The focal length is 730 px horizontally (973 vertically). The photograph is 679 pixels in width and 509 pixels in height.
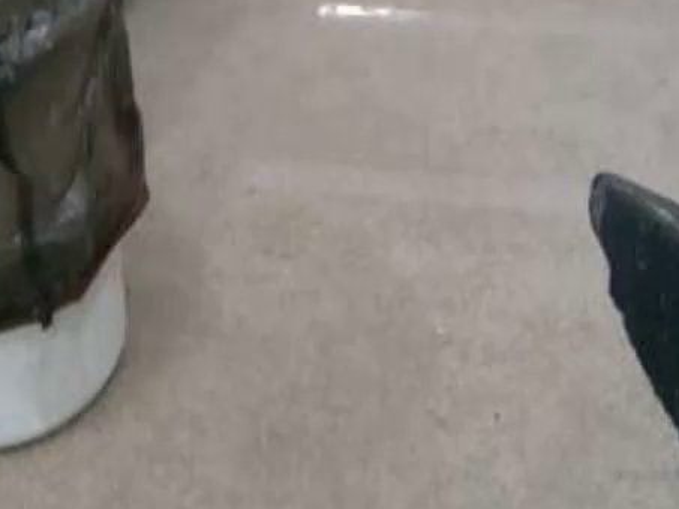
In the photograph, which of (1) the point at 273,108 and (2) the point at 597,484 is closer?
(2) the point at 597,484

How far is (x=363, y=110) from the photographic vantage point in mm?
913

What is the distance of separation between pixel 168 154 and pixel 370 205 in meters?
0.243

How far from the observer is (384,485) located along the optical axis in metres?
0.514

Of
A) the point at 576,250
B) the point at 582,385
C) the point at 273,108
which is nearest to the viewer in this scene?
the point at 582,385

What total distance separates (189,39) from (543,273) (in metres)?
0.602

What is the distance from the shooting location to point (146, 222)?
73.9 centimetres

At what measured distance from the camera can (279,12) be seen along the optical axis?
112.8 cm

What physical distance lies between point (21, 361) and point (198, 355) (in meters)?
0.156

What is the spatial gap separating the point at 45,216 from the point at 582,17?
86.5cm

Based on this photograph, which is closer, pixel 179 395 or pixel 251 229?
pixel 179 395

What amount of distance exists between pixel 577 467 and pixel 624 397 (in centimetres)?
7.5

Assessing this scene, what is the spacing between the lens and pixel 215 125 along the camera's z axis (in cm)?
88.2

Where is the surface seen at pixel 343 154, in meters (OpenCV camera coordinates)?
(0.003, -0.084, 0.837)

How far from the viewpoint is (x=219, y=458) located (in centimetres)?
52.5

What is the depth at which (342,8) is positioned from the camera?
1.146 meters

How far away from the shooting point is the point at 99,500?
493 millimetres

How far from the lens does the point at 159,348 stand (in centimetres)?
61.1

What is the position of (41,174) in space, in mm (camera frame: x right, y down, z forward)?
(-191, -38, 449)

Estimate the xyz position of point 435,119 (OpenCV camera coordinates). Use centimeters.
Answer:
(10.9, -12.0, 89.6)

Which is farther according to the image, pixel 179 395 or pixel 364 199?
pixel 364 199

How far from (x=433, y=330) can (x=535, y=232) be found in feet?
0.531

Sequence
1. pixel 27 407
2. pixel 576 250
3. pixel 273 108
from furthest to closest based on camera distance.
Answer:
pixel 273 108
pixel 576 250
pixel 27 407
